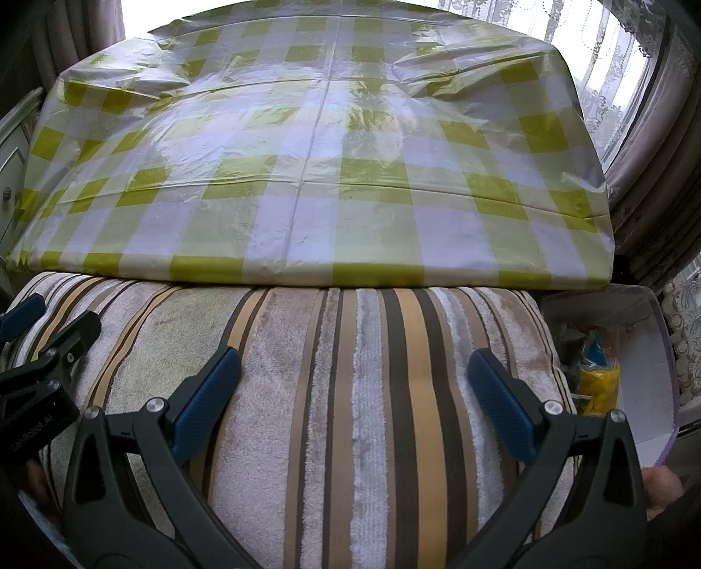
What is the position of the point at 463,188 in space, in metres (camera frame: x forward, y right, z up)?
(0.212, 0.093, 0.073)

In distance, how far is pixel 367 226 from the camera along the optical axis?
18.0 centimetres

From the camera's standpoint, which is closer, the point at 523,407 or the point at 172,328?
the point at 523,407

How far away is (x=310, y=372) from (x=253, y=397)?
2.6cm

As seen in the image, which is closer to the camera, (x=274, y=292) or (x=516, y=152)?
(x=274, y=292)

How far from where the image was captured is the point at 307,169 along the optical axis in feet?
0.682

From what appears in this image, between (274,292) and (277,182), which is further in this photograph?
(277,182)

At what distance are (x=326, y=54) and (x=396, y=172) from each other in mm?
318

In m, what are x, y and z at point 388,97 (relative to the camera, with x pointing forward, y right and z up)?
(0.303, 0.045, 0.234)

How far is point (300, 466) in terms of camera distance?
0.073 meters

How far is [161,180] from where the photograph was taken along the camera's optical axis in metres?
0.199

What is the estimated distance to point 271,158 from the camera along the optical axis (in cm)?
21.4

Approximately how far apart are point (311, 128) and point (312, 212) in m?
0.126

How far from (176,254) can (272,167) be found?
105 mm

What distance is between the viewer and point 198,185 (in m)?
0.194

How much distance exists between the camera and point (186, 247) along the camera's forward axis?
0.160 metres

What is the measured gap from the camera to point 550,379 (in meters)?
0.101

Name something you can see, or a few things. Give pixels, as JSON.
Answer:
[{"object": "white container", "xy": [657, 350]}]
